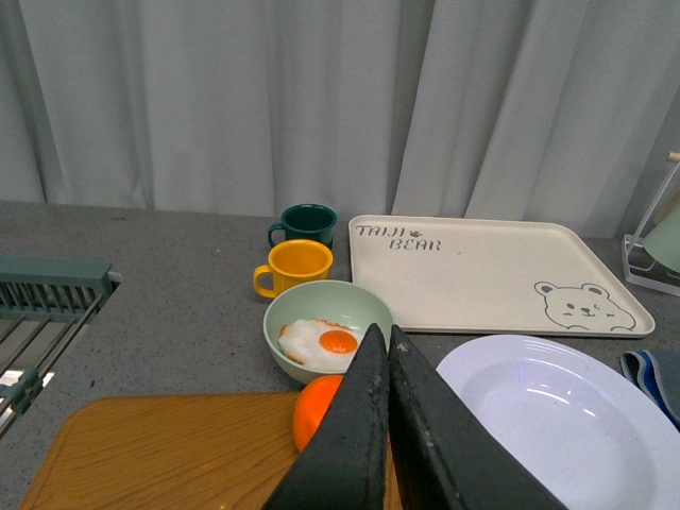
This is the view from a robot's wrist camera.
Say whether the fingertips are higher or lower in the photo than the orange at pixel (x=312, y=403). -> Higher.
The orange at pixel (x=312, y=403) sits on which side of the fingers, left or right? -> Left.
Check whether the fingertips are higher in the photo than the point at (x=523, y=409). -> Yes.
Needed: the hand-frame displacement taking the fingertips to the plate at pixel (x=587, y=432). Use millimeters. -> 223 millimeters to the right; 271 millimeters down; 183 millimeters forward.
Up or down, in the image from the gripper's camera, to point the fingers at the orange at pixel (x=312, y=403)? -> Down.
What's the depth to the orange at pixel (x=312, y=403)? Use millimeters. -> 326 millimeters.
